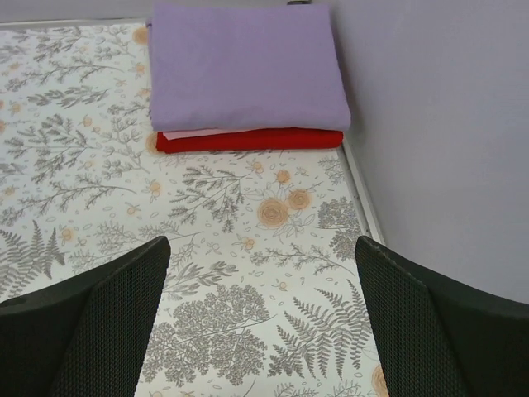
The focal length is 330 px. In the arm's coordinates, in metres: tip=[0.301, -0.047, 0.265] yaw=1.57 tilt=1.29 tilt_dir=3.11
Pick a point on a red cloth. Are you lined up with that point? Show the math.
Red cloth: pixel (269, 138)
Going straight down, the gripper lands at: (243, 304)
Gap right in the picture: about 0.028 m
Gap up in the picture: about 0.212 m
Picture right, in the arm's axes = (cos(yaw), sin(yaw)) = (cos(1.57), sin(1.57)) = (0.001, 1.000)
Picture up, in the arm's axes = (-sin(yaw), cos(yaw)) = (-1.000, 0.001)
Move = gap right * picture right + gap up * picture up = 0.028 * (0.001, 1.000) + 0.212 * (-1.000, 0.001) = (-0.212, 0.028) m
New position = tip + move = (0.301, -0.047) + (-0.212, 0.028) = (0.089, -0.019) m
Length of the move = sqrt((-0.212)^2 + 0.028^2) = 0.214 m
Lined up (within 0.02 m)? 0.214 >= 0.02, so no
